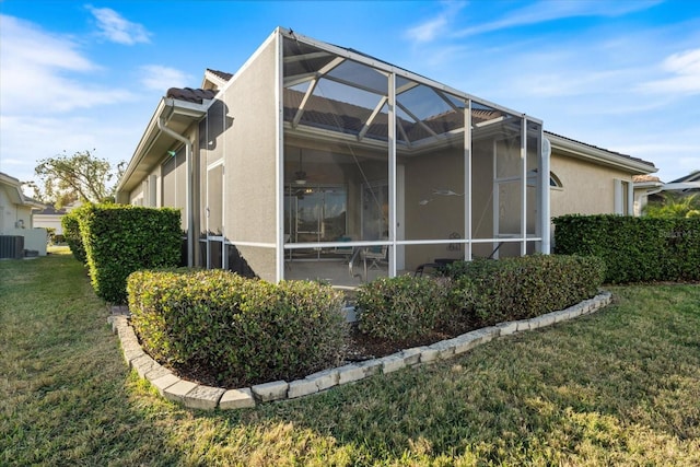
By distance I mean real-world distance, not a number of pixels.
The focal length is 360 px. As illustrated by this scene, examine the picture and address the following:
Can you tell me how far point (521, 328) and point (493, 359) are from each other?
124 cm

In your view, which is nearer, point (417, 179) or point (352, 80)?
point (352, 80)

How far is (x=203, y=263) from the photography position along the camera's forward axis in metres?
6.61

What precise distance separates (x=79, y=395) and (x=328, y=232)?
5.41 metres

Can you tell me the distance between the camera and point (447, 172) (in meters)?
7.57

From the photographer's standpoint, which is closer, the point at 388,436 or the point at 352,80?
the point at 388,436

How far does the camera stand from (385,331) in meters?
3.88

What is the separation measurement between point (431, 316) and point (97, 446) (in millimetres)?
3158

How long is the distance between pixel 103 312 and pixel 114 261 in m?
0.87

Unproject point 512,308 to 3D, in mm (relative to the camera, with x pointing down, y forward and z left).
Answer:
(1011, 4855, -2176)

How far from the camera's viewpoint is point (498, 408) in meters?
2.75

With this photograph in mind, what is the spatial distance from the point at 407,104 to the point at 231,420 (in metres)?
5.08

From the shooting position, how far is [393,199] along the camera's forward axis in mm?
4941

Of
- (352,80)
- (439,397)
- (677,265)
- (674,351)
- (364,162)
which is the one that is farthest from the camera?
(677,265)

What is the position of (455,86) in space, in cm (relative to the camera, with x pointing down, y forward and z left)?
(-238, 588, -171)

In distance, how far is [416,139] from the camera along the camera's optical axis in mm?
7199

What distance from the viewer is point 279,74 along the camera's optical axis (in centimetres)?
399

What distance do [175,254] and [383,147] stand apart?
3.80 metres

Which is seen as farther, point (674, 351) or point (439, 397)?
point (674, 351)

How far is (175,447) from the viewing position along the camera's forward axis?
7.47 ft

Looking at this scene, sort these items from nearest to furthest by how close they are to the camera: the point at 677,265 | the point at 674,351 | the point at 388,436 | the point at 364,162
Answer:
the point at 388,436
the point at 674,351
the point at 364,162
the point at 677,265

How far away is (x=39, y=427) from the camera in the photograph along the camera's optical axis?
2.52 m

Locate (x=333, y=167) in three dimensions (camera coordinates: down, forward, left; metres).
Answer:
(-1.32, 7.27, 0.34)
